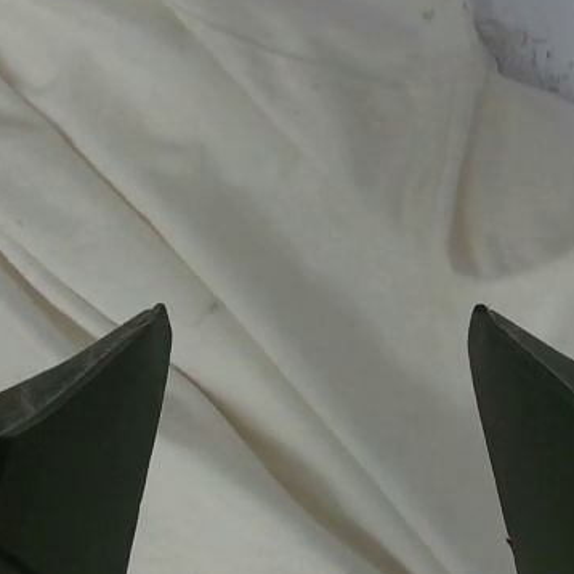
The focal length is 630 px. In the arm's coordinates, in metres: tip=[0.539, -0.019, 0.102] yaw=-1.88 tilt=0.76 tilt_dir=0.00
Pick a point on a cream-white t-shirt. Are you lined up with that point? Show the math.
Cream-white t-shirt: pixel (217, 93)
Spot straight below the gripper: (384, 262)
Gap right in the image ≈ -0.064 m
Gap up in the image ≈ 0.062 m
Image right, in the arm's axes = (cos(yaw), sin(yaw)) = (cos(-1.88), sin(-1.88)) = (-0.304, -0.953)
Image up, in the arm's axes = (-sin(yaw), cos(yaw)) = (0.953, -0.304)
Move = gap right · image right + gap up · image up = -0.064 · (-0.304, -0.953) + 0.062 · (0.953, -0.304) = (0.079, 0.042) m
Goal = tip + move = (0.539, -0.019) + (0.079, 0.042) = (0.618, 0.023) m
Distance to move = √(0.079² + 0.042²) = 0.089 m
Lined up (within 0.02 m)? 0.089 ≥ 0.02, so no
